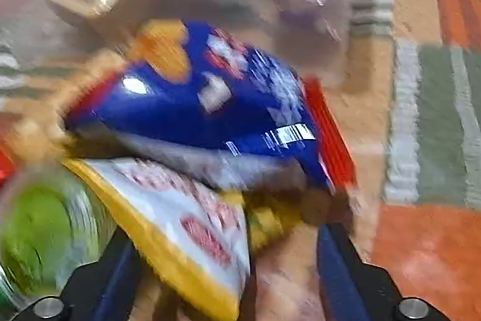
So how far away from us is the blue packet at [227, 95] in this picture? (in cm) Leave out the unit.
13.9
So how long's the yellow-white packet at [188, 230]? (in cm) Leave out the unit.
5.7
How far does the yellow-white packet at [188, 230] lie from the point of view of this shot? (in cm) Leave out the unit.
10.7
